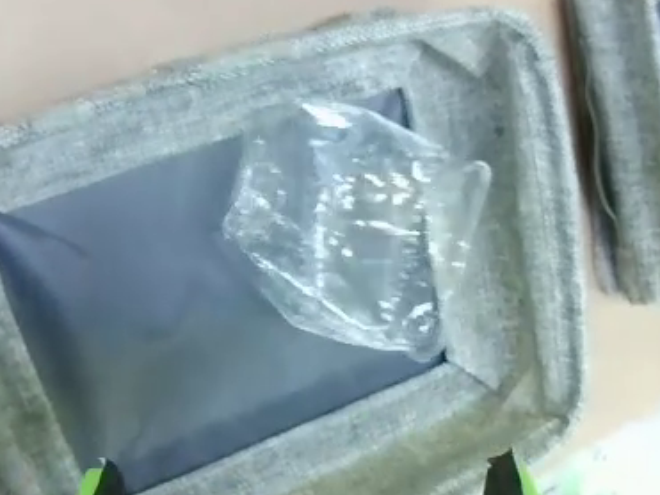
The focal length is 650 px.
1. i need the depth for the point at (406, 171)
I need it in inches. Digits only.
12.8
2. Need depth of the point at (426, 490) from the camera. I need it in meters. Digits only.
0.306
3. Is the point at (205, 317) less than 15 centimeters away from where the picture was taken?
nope
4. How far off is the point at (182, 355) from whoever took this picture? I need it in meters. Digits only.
0.298
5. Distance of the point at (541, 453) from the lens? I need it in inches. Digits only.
12.1
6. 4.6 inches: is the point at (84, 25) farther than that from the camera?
yep
